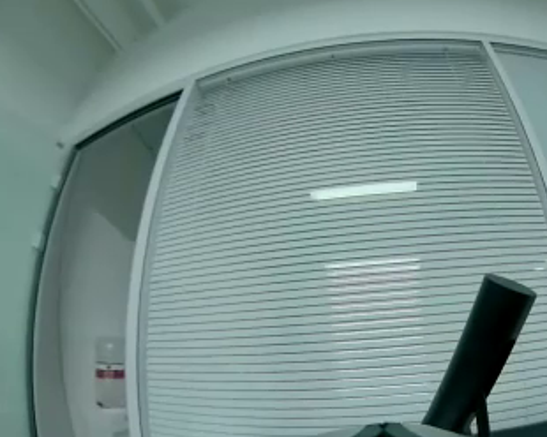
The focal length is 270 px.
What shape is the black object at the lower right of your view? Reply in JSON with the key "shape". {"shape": "cylinder"}
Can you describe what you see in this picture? I see a glass panel with horizontal blinds and light reflections, an opening on the left with a whitish container with a red band on the wall beyond, and a dark tube-like object at the lower right.
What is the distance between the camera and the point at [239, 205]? Approximately 83.5 cm.
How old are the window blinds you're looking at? I can't tell the age of the blinds from this photo.
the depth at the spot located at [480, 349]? Approximately 14.2 cm.
